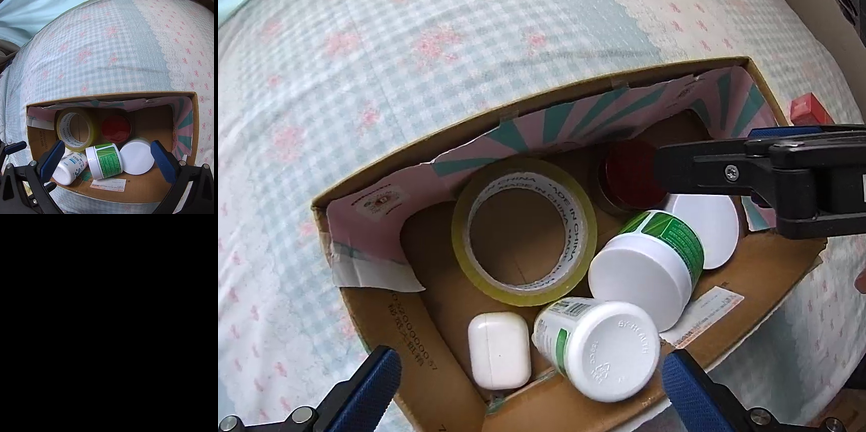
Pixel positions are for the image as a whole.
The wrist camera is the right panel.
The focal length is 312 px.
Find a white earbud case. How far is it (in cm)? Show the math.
Position in the image: (499, 349)
Endpoints: (468, 353), (530, 348)
Apparent size = √((530 − 468)² + (353 − 348)²) = 62 px
Actual size ≈ 4.4 cm
Depth = focal length × actual size ÷ apparent size = 312 × 4.4 ÷ 62 = 22.1 cm
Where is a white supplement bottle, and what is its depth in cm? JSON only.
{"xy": [596, 349], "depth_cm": 13.4}
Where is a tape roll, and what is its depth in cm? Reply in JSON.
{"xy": [525, 231], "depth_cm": 23.3}
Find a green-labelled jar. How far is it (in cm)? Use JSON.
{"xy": [649, 269], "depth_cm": 17.0}
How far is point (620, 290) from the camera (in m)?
0.19
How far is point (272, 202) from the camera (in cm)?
20.9
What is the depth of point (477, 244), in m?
0.23
